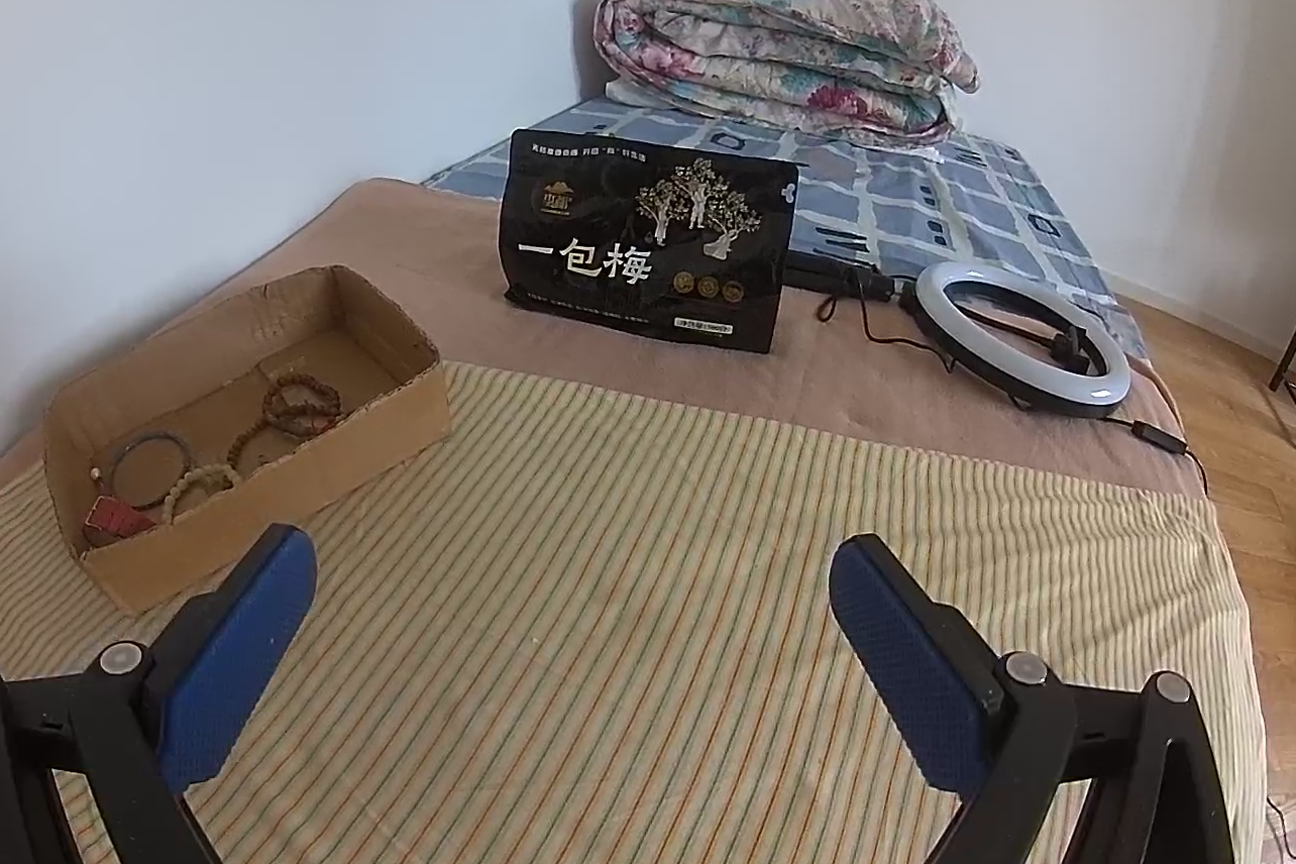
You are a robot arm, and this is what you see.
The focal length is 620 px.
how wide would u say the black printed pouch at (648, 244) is 153 mm.
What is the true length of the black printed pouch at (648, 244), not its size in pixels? 236 mm.
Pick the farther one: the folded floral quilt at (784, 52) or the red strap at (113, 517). The folded floral quilt.
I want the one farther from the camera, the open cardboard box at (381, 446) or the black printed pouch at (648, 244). The black printed pouch.
